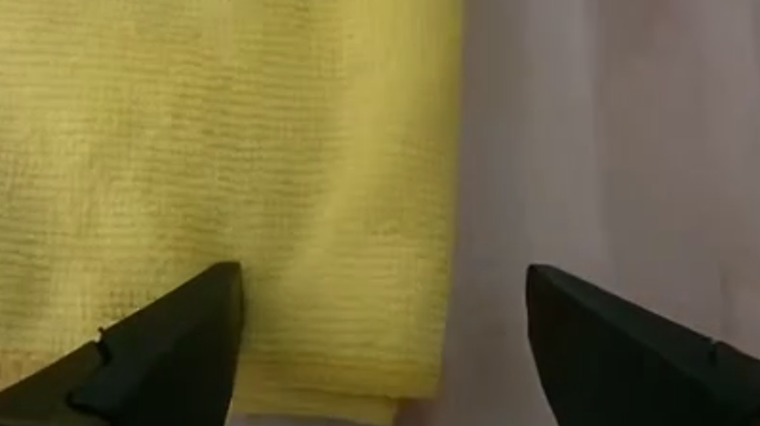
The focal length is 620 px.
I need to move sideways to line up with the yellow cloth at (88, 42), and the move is 5.3 centimeters left.
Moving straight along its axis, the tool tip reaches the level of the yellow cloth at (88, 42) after 1.6 centimeters.
